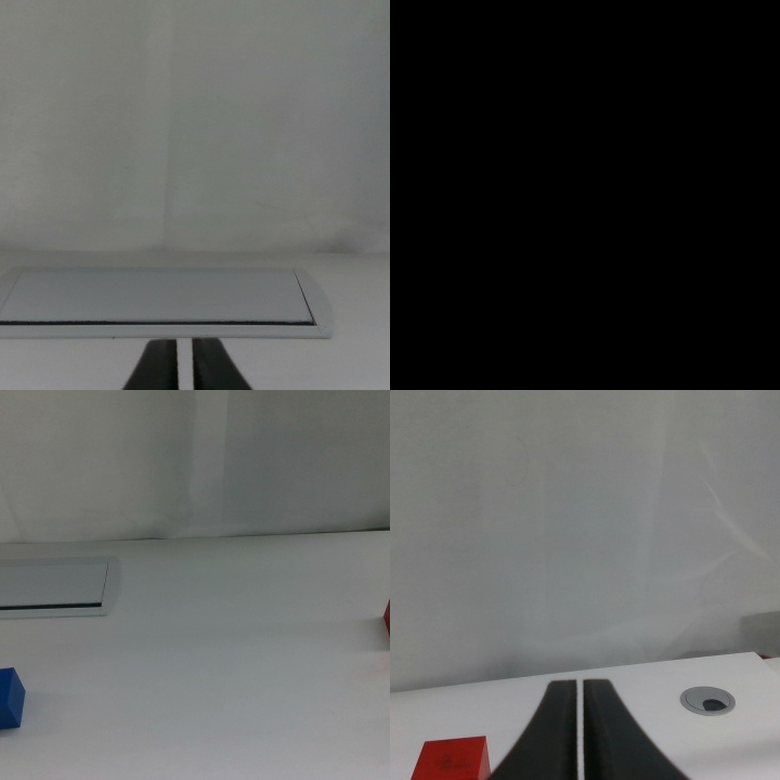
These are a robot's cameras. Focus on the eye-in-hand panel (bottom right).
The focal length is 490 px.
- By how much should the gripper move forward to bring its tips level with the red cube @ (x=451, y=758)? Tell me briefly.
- 0.211 m along the approach axis.
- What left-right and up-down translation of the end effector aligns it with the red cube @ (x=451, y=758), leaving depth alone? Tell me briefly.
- 0.095 m to the left and 0.189 m down, roughly.
